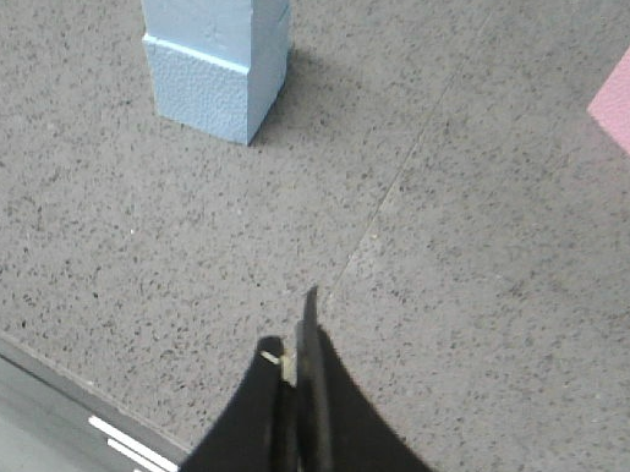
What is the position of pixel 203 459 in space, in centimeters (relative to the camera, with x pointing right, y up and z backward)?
(-1.4, -2.7, -7.5)

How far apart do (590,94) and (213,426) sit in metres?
0.393

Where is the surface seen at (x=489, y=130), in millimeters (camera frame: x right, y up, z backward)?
(108, 66, -380)

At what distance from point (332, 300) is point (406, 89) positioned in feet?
0.524

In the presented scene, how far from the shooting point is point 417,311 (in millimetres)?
312

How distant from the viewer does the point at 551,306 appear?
0.322 meters

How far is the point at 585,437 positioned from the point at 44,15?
0.402 metres

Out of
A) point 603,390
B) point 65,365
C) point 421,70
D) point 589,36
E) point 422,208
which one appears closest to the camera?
point 65,365

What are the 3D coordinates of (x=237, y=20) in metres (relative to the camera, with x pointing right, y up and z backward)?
(-0.036, 0.102, -0.280)

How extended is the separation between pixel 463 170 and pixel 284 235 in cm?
11.7

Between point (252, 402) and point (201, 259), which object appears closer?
point (252, 402)

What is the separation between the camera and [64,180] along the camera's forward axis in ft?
1.083

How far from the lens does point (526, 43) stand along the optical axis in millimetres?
426

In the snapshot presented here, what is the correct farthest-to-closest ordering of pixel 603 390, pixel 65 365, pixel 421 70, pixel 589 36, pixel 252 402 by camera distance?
1. pixel 589 36
2. pixel 421 70
3. pixel 603 390
4. pixel 65 365
5. pixel 252 402

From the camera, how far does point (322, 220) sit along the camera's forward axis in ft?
1.096

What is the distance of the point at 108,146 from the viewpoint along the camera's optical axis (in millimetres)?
345

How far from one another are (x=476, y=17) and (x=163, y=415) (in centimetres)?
34.1

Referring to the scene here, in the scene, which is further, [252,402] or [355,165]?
[355,165]

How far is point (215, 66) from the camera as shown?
0.306 m

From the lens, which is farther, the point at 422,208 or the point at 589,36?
the point at 589,36

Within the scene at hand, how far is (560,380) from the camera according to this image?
30.1cm

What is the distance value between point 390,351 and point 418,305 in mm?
30

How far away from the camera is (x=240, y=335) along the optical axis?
0.295 metres
